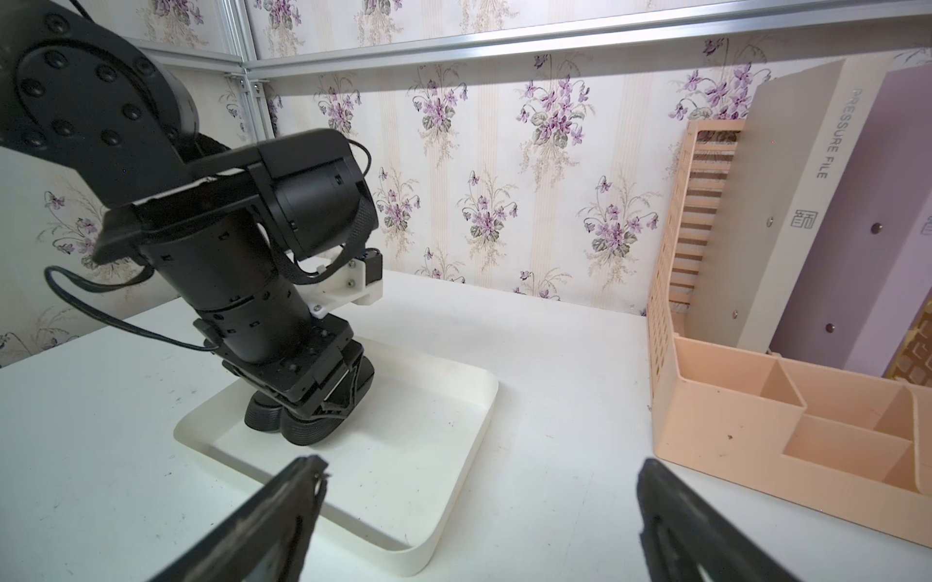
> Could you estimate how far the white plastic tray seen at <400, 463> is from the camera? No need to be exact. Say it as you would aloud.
Three hundred ten millimetres
